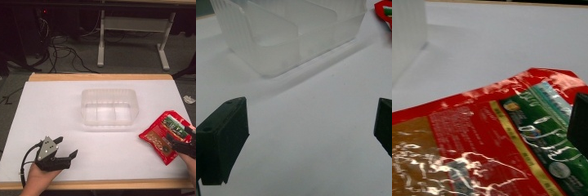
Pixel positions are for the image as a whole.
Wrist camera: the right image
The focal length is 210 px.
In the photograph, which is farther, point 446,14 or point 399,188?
point 446,14

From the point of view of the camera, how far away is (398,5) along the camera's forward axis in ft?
0.686

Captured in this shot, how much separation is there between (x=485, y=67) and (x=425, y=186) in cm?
16.7

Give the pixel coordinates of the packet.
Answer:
(481, 157)

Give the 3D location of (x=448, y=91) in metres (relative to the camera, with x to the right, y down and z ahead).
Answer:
(-0.047, -0.008, 0.239)

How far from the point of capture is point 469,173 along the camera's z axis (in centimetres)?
15.6

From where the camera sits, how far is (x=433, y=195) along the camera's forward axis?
0.459ft

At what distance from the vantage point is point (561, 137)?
0.621ft

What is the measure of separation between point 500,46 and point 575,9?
184 millimetres

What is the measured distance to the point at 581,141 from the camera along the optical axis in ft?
0.323

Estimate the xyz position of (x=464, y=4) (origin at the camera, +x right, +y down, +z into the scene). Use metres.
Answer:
(-0.052, -0.190, 0.421)

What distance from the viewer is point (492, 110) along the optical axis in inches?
8.00

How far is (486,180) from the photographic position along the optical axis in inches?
6.07

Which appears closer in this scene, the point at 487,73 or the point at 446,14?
the point at 487,73

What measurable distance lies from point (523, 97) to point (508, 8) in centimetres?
24.8

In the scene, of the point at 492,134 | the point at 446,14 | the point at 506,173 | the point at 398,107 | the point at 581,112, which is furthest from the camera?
the point at 446,14

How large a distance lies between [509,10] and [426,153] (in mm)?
326

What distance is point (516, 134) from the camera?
0.617 ft
